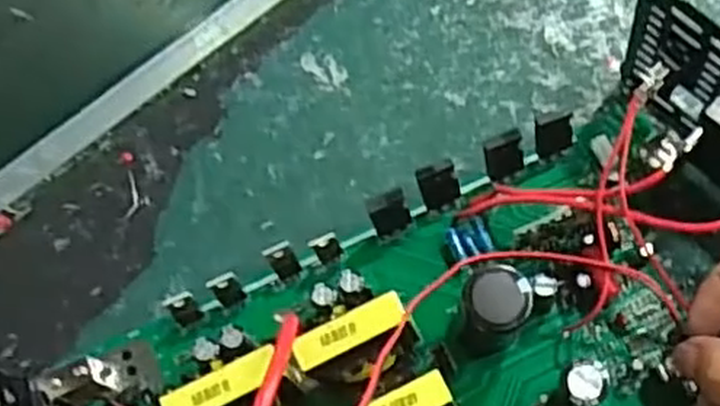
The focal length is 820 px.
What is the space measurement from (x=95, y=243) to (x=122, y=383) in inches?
2.57

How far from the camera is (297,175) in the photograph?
0.361m

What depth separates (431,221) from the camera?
33.9 centimetres

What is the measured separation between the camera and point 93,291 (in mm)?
355

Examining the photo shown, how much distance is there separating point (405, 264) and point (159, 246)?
101 mm

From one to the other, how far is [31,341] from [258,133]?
122 millimetres

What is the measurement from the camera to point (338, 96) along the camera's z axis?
37.3 cm

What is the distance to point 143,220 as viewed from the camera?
366 mm

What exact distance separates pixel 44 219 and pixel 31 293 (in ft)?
0.111

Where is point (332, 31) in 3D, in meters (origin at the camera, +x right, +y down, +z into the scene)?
(-0.009, -0.074, 0.387)

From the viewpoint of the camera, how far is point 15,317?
1.170ft

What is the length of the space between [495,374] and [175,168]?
161 mm

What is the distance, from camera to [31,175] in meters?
0.386

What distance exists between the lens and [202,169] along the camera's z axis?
37.0 centimetres

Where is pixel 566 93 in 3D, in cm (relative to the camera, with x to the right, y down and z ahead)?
(9.1, -4.7, 35.6)

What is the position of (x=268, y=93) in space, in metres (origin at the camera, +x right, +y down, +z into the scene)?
(-0.036, -0.045, 0.380)

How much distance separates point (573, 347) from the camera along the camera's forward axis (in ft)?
1.015

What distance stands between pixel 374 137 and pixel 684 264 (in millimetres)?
141
